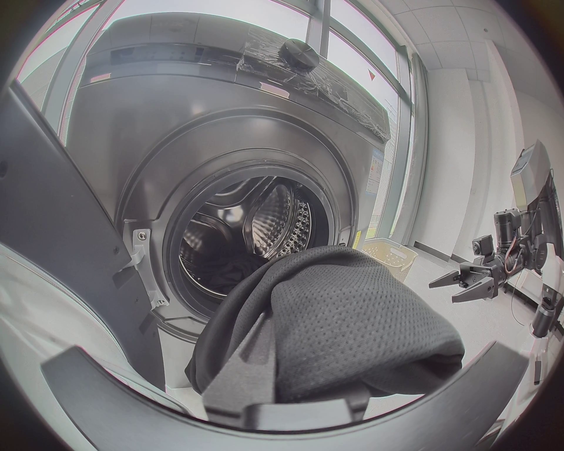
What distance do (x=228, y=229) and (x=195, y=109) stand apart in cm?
39.2

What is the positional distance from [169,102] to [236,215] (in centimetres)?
38.6

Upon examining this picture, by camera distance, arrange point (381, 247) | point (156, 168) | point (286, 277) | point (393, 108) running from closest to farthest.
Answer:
point (286, 277) < point (156, 168) < point (381, 247) < point (393, 108)

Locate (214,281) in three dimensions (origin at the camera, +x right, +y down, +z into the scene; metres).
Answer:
(-0.173, 0.147, 0.368)

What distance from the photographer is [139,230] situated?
0.15 m

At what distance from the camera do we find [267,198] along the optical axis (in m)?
0.54

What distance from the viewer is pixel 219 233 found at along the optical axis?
48.2 centimetres

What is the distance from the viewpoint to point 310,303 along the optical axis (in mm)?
75

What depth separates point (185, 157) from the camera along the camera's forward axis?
14.9 cm

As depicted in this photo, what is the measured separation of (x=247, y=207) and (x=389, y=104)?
78.67 inches

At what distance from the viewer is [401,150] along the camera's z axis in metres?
1.45

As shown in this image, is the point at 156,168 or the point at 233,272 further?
the point at 233,272

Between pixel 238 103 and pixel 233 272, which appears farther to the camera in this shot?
pixel 233 272

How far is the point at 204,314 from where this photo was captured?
0.759ft

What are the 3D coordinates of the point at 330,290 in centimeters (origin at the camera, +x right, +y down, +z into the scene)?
(2.7, 3.6, 7.8)

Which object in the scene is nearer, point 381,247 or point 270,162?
point 270,162

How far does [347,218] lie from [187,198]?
307 millimetres

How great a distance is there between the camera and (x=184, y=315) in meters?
0.21

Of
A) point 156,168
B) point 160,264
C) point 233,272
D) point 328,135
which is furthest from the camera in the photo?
point 233,272

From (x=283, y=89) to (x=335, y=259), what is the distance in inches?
8.51

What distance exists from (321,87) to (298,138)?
9.2cm

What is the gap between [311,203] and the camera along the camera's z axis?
302mm

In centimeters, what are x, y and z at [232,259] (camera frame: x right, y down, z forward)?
(-14.7, 10.5, 44.6)
